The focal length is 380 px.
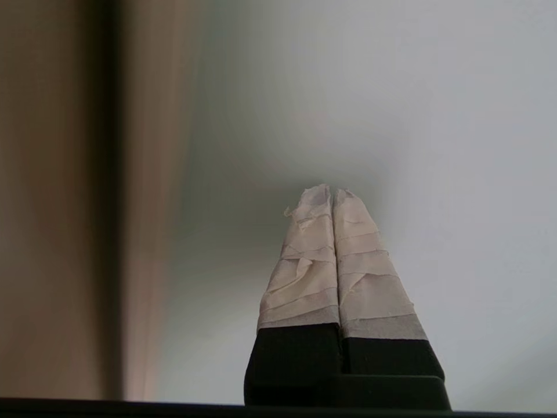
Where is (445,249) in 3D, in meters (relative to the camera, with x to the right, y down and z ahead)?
(0.096, 0.023, 0.213)

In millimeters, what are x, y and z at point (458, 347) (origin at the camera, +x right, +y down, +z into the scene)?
(130, 100, 265)

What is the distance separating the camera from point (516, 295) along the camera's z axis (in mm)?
246

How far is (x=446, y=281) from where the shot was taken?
231 millimetres

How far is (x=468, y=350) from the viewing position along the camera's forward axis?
0.27 meters

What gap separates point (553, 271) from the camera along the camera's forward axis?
0.778ft

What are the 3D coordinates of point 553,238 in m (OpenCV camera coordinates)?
(0.164, 0.018, 0.219)

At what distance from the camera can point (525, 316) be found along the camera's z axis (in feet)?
0.85

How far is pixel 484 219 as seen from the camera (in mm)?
200

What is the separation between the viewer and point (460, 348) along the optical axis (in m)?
0.27

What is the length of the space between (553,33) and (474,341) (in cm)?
20.5

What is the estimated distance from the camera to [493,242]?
0.709 ft

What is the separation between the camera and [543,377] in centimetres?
30.8
